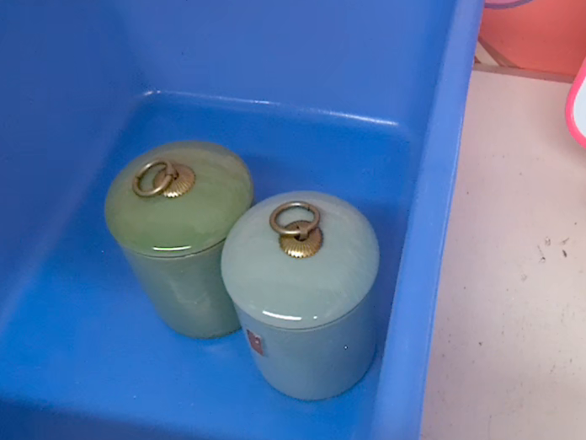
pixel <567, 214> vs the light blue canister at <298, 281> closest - The light blue canister at <298, 281>
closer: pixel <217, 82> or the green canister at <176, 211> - The green canister at <176, 211>
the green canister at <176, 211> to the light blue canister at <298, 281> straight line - 7.8 cm
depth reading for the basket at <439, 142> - 28.3 cm
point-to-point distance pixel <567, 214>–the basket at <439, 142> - 18.0 cm
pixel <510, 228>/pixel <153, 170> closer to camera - Pixel <153, 170>
